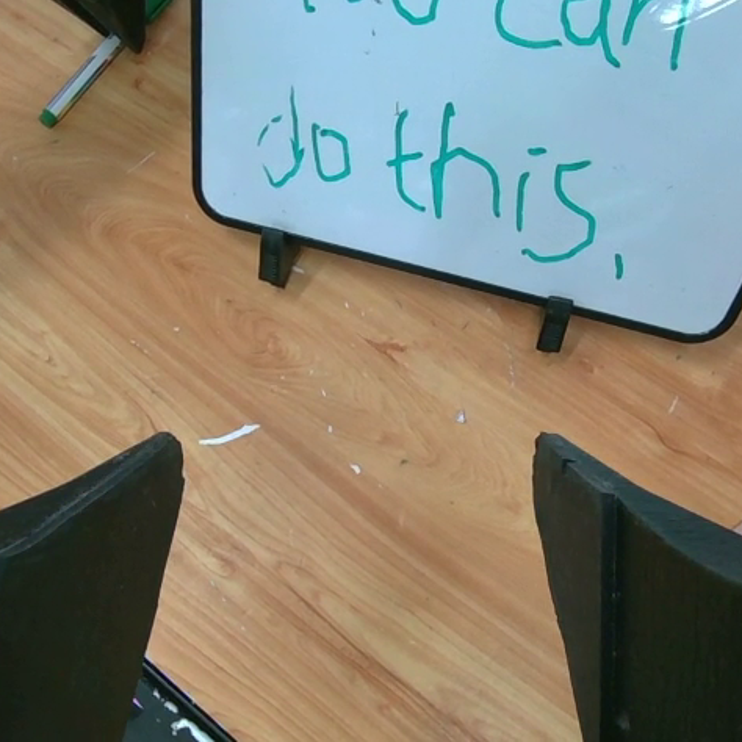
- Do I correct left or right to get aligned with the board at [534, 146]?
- Horizontally, the board at [534, 146] is offset from the gripper to the right.
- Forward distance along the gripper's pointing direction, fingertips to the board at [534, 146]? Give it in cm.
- The remaining forward travel before the fingers are even with the board at [534, 146] is 20.3 cm.
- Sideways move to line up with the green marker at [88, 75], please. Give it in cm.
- The left-right offset of the green marker at [88, 75] with respect to the end effector is 19.4 cm to the left.
